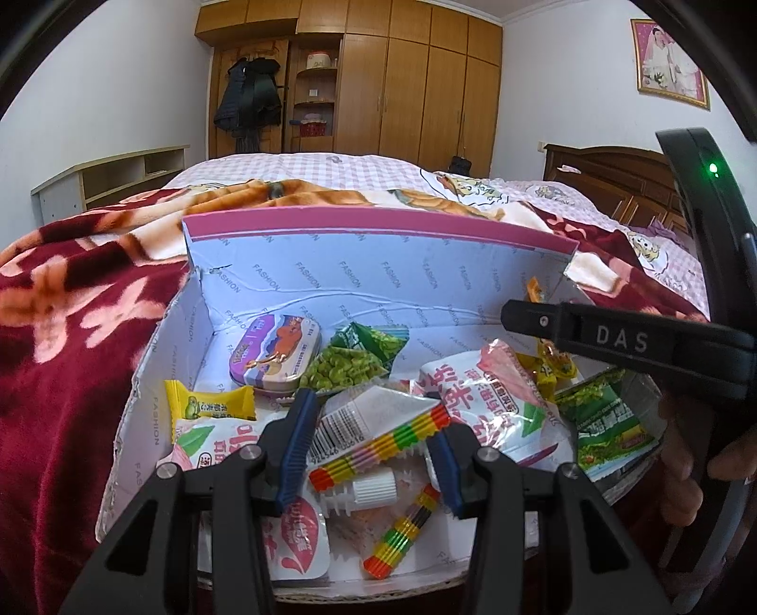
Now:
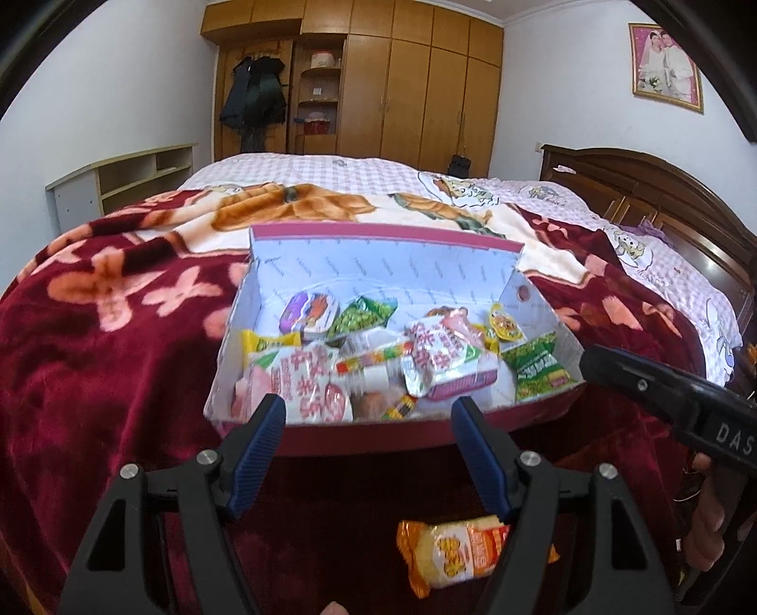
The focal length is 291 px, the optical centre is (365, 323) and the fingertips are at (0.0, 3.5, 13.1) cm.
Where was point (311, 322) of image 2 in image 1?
[274, 365]
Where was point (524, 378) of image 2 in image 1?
[588, 438]
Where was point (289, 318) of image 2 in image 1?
[243, 357]
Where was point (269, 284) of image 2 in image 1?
[220, 302]
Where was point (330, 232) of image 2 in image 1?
[303, 223]
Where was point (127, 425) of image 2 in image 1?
[40, 503]
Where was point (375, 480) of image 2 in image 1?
out of view
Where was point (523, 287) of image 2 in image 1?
[574, 301]
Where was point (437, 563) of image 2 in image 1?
out of view
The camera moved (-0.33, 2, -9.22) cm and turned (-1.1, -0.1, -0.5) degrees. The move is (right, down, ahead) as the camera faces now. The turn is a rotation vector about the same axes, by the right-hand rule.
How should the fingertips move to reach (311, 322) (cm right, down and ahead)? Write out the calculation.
Same point in image 1: (274, 365)
Lens distortion: small
Corrected for the turn = (274, 365) rotated by (1.1, 0.1, 0.5) degrees = (274, 359)
Parallax in x = 274 − 311 = -37 px
Pixels from centre = 274 − 365 = -91 px
Depth = (focal length × move right − pixels from centre × move ahead) ÷ parallax = (291 × (-0.33) − (-91) × (-9.22)) ÷ (-37) = (-96.03 − 839.02) ÷ (-37) = -935.05 ÷ (-37) = 25.3 cm
Right of the camera = (x − centre x) × depth ÷ focal length = (311 − 365) × 25.3 ÷ 291 = -4.7 cm
Down from the camera = (y − centre y) × depth ÷ focal length = (322 − 323) × 25.3 ÷ 291 = -0.1 cm
Offset = (right, down, depth) − fingertips = (-4.7, -0.1, 25.3) − (0.0, 3.5, 13.1) = (-4.7, -3.6, 12.2) cm
If I closed now, would that point be between the fingertips? no
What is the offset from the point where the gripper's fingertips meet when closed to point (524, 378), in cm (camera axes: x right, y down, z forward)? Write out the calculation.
Same point in image 1: (588, 438)
Lens distortion: too large to triangulate
Estimated depth ≈ 21.7 cm
Right of the camera ≈ 13.5 cm
Down from the camera ≈ 4.7 cm
Offset = (right, down, depth) − fingertips = (13.5, 4.7, 21.7) − (0.0, 3.5, 13.1) = (13.5, 1.2, 8.6) cm
If I closed now, would that point be between the fingertips? no
